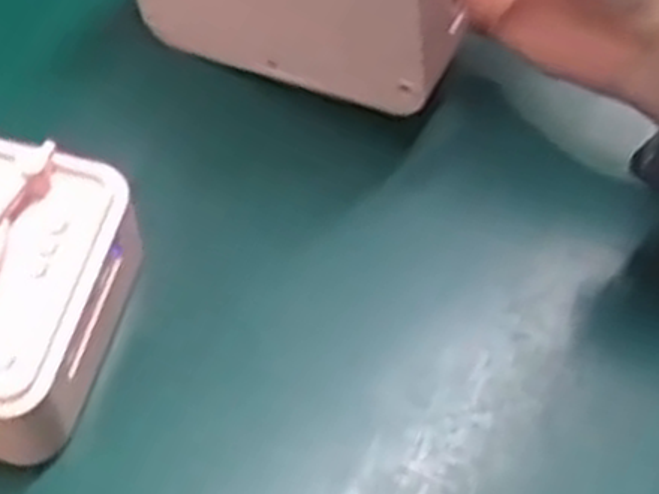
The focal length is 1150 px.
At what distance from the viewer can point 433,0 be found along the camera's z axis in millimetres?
398

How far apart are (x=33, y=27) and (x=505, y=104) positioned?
27.0 centimetres

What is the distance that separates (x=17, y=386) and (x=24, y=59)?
0.32m

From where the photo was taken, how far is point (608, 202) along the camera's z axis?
0.46 metres

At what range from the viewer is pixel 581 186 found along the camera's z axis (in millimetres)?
457

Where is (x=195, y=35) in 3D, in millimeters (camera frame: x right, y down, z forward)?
(-54, -85, 455)

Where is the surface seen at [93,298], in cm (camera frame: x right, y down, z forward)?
(-7.8, 1.7, 37.5)

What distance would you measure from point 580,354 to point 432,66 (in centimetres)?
11.4

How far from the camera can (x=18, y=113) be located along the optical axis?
0.65 metres

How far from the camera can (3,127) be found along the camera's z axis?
66.1cm

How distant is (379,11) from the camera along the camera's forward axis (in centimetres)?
39.9

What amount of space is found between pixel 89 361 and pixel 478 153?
0.18 metres

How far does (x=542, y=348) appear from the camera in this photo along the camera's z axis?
16.00 inches

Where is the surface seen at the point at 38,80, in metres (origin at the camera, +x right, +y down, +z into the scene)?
(-0.162, -0.093, 0.627)

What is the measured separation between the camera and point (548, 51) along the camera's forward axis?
0.42 meters

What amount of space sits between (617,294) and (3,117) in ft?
1.27

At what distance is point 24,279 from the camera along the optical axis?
370mm
